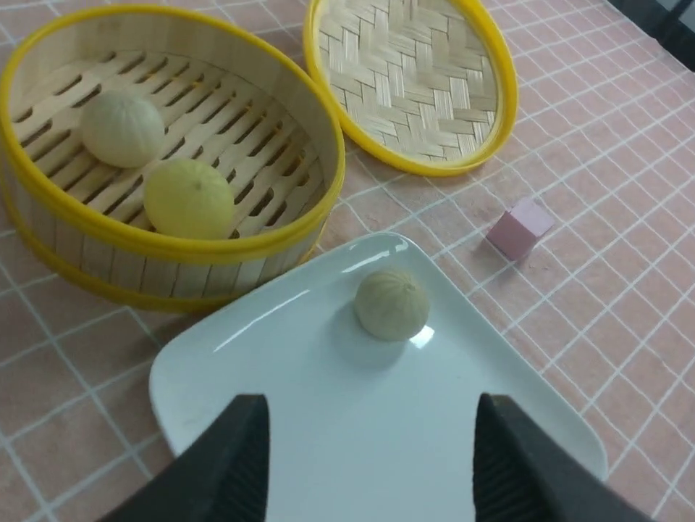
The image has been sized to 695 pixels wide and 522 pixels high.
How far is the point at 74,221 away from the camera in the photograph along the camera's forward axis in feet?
1.19

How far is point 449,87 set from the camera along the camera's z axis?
25.04 inches

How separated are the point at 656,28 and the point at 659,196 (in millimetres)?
528

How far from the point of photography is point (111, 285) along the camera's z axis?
0.39 m

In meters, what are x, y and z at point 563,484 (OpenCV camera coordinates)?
(0.027, 0.028, 0.082)

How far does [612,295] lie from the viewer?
576mm

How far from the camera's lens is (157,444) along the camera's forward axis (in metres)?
0.36

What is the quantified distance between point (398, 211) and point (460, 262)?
0.07m

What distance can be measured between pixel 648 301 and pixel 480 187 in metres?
0.18

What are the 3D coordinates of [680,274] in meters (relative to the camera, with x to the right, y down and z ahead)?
(0.319, 0.013, 0.629)

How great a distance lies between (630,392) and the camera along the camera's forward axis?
51.2 centimetres

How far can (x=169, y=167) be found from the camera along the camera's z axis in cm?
40.0

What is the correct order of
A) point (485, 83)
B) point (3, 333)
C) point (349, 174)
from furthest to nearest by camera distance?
point (485, 83), point (349, 174), point (3, 333)

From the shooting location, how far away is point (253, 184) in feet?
1.54

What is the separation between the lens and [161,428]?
13.51 inches

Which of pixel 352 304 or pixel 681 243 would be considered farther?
pixel 681 243

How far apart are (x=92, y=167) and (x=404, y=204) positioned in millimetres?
247

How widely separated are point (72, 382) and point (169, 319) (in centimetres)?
6.8

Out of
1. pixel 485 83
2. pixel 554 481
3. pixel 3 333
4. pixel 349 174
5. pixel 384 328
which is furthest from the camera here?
pixel 485 83

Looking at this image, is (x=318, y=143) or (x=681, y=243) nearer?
(x=318, y=143)

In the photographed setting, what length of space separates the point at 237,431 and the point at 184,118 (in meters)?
0.42

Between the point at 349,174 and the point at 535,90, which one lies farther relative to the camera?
the point at 535,90

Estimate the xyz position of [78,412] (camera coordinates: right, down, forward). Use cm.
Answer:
(-14.6, 8.2, 35.7)
